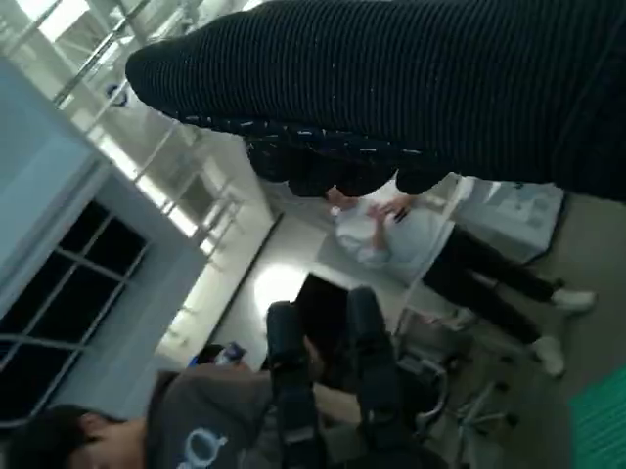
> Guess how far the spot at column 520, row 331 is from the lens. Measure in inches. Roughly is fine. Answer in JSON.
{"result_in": 59}
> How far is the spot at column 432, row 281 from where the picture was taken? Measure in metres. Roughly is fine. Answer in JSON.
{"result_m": 1.61}
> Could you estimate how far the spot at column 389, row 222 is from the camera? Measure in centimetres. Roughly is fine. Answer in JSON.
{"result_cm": 154}
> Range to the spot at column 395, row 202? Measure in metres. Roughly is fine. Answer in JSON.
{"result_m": 1.53}
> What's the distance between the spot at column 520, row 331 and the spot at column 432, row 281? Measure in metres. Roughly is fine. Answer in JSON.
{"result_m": 0.37}
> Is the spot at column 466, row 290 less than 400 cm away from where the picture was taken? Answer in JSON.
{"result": true}
